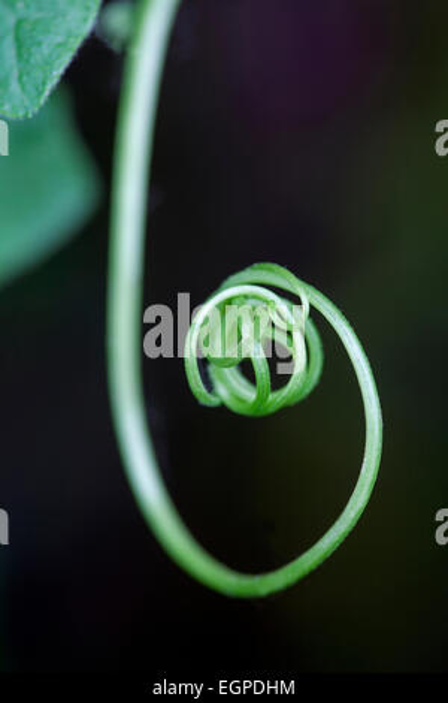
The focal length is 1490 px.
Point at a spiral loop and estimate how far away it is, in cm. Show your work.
Position in the image: (253, 341)
Opposite edges: (232, 409), (278, 266)
Size in pixels = sqrt((278 - 232)**2 + (409 - 266)**2) = 150 px
Physical size ~ 1.2 cm
Depth = focal length * physical size / size in pixels = 1490 * 1.2 / 150 = 11.9 cm
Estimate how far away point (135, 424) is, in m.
0.149
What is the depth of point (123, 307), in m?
0.151
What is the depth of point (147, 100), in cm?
14.9
